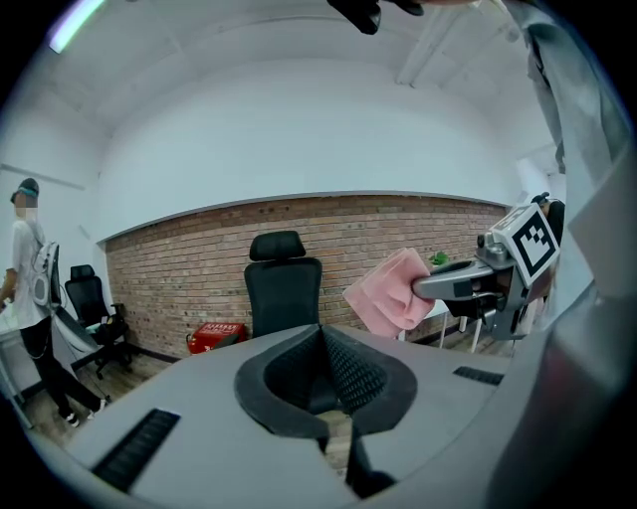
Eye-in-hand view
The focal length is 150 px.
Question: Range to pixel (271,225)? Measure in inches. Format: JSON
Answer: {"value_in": 42.8}

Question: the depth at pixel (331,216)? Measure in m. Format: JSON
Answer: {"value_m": 1.118}

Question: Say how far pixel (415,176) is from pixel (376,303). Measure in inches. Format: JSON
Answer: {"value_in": 50.0}

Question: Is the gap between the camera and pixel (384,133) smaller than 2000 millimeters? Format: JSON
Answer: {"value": true}

